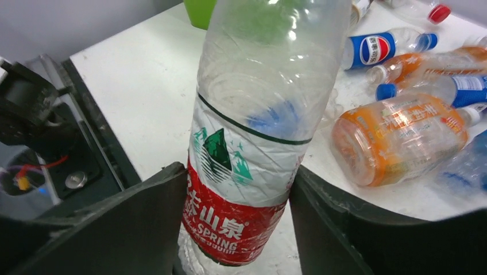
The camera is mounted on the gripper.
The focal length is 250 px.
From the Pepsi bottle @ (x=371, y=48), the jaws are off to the left as seen in the photo.
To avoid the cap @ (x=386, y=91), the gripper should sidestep left.
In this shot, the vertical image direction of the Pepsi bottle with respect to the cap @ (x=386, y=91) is up.
